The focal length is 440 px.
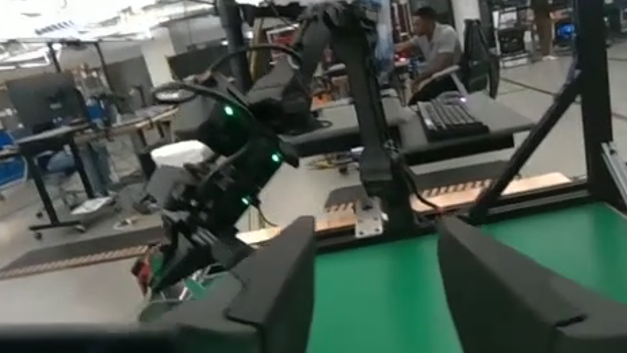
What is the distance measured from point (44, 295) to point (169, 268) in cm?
321.5

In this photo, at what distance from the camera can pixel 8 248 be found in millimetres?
4237

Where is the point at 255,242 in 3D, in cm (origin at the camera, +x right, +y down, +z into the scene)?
(-11.7, 13.5, 91.1)

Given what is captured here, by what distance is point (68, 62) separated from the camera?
522.9 cm

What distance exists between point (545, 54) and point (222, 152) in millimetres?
5675

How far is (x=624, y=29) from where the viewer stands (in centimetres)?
491.5

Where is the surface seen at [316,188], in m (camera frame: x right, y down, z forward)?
(0.030, 0.104, 3.870)

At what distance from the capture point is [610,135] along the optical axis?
2.315 feet

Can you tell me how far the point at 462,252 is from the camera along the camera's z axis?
88 millimetres

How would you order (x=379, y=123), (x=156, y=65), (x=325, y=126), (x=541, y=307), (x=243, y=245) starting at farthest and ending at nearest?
(x=156, y=65) > (x=325, y=126) > (x=379, y=123) > (x=243, y=245) > (x=541, y=307)

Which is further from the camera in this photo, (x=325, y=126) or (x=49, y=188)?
(x=49, y=188)

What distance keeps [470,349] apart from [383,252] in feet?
2.265

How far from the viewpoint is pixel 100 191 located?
4.776 m

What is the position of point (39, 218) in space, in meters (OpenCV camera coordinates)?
(-2.866, 0.436, 4.763)

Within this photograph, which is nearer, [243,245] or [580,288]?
[580,288]

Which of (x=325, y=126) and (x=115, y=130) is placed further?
(x=115, y=130)

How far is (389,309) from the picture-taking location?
605 millimetres

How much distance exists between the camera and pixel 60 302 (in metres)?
2.978

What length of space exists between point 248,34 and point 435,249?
0.830m

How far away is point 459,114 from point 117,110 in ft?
15.917

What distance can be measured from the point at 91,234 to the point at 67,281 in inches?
34.92

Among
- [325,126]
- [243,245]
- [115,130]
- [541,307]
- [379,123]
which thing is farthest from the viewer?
[115,130]

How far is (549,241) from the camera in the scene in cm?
66.2
